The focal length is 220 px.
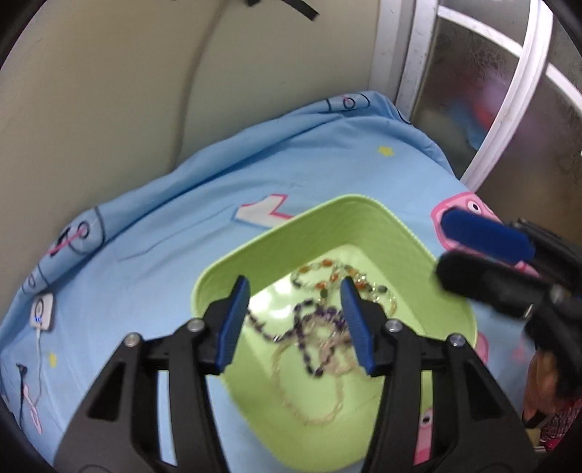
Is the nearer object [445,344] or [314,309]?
[445,344]

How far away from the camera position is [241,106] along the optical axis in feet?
0.855

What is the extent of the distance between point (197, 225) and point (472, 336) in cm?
28.1

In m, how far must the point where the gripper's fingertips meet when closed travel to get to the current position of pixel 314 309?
0.063

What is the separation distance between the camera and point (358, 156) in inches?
11.35

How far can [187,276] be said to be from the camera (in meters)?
0.203

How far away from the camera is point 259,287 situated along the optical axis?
189 millimetres

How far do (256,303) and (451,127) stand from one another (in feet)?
1.540

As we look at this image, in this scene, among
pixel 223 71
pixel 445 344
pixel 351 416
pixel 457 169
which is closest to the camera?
pixel 445 344

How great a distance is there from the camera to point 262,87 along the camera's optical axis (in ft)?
0.840

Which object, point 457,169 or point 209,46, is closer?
point 209,46

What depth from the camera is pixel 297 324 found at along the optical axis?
17.5cm

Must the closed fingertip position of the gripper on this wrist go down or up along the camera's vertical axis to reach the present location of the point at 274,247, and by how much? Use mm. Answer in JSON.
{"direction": "up", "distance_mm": 22}

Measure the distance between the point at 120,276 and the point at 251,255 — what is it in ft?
0.574

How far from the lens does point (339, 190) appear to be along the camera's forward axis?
255 millimetres

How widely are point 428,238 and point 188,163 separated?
0.290 metres

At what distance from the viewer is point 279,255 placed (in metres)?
0.182

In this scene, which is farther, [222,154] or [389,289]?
[222,154]

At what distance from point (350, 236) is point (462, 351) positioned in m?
0.156

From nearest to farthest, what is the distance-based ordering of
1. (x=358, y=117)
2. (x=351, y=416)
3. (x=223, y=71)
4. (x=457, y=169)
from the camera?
(x=351, y=416)
(x=223, y=71)
(x=358, y=117)
(x=457, y=169)

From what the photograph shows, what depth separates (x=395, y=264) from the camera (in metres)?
0.186

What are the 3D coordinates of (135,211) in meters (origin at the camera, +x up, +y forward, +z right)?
(0.023, 0.215, -0.187)

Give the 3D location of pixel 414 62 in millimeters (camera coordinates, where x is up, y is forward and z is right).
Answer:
(321, 291, 229)

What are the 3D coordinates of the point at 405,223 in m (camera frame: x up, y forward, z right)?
(0.009, 0.229, 0.124)

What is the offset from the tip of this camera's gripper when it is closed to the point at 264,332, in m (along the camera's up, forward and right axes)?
(-0.049, 0.043, -0.024)

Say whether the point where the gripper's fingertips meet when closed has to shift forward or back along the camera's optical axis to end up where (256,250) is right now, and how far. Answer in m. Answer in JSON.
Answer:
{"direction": "forward", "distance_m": 0.036}

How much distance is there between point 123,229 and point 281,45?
1.013ft
